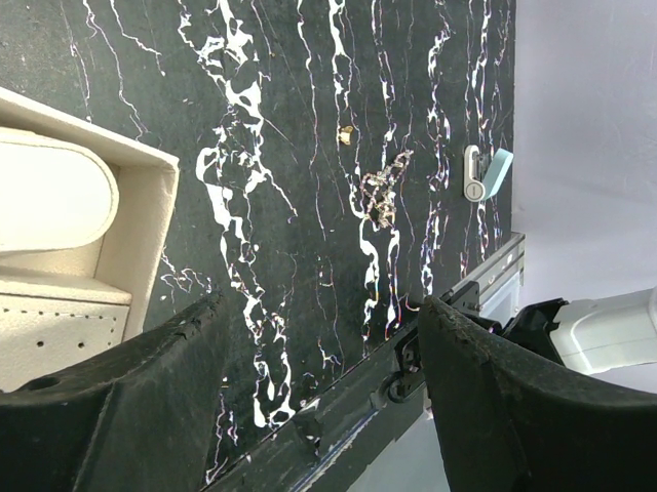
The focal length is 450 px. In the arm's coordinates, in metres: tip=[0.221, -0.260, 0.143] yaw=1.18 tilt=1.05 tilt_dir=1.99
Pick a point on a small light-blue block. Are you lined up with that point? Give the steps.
Small light-blue block: pixel (498, 169)
Where the gripper would land, going straight down: (127, 251)
Offset right in the image ≈ 0.418 m
Offset up in the image ≈ 0.038 m
Image right, in the arm's axes = (cos(yaw), sin(yaw)) = (cos(1.18), sin(1.18)) = (0.381, 0.925)
Image up, in the arm's axes = (-sin(yaw), cos(yaw)) = (-0.925, 0.381)
Move = offset right × image right + offset up × image up = 0.418 × (0.381, 0.925) + 0.038 × (-0.925, 0.381) = (0.124, 0.401) m
Target = tip + move = (0.221, -0.260) + (0.124, 0.401) = (0.345, 0.141) m
Distance to move = √(0.124² + 0.401²) = 0.420 m
Lined up (within 0.02 m)? 0.420 ≥ 0.02, so no
